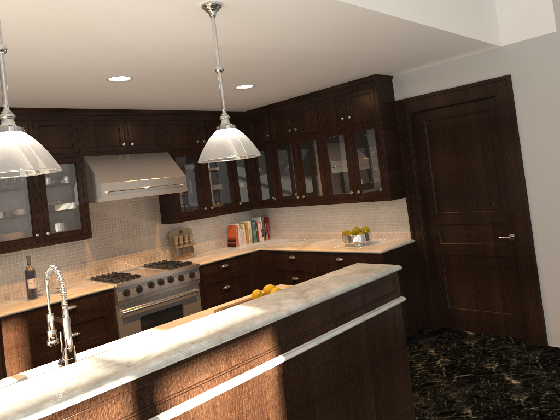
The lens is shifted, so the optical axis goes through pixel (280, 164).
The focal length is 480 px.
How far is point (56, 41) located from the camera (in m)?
2.69

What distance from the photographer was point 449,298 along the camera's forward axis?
479 cm

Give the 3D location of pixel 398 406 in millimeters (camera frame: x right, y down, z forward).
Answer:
(666, 1363, 2716)

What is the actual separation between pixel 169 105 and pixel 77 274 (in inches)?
76.0

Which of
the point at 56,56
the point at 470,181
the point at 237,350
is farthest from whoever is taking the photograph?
the point at 470,181

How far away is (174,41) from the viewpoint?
2954 millimetres

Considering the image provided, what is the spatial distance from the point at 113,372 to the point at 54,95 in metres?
2.95

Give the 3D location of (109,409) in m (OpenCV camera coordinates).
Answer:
(-0.56, 0.81, 1.59)

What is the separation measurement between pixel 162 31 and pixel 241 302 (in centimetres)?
169

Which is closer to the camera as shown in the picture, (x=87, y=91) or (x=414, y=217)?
(x=87, y=91)

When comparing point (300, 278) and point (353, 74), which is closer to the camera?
point (353, 74)

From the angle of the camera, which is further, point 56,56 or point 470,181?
point 470,181

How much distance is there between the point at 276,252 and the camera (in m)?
5.49

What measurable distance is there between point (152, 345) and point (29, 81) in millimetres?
2409

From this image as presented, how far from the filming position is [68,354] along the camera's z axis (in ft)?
6.30

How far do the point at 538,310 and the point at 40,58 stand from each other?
428 centimetres

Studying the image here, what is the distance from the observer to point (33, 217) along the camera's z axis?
4.28 metres

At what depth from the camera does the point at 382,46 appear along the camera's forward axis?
3.69m

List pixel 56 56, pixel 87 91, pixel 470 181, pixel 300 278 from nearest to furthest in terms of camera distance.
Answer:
pixel 56 56
pixel 87 91
pixel 470 181
pixel 300 278

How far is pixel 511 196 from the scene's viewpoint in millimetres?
4216

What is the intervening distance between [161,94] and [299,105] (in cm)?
167

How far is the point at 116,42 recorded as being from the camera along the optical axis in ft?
9.28

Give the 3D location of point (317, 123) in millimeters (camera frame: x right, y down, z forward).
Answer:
(414, -448, 5340)
